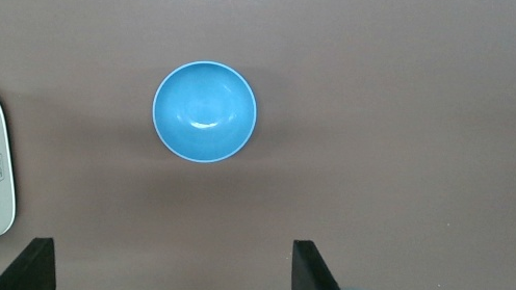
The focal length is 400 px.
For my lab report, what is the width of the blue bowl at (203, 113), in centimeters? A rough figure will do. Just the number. 14
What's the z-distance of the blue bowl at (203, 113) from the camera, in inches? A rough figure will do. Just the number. 22
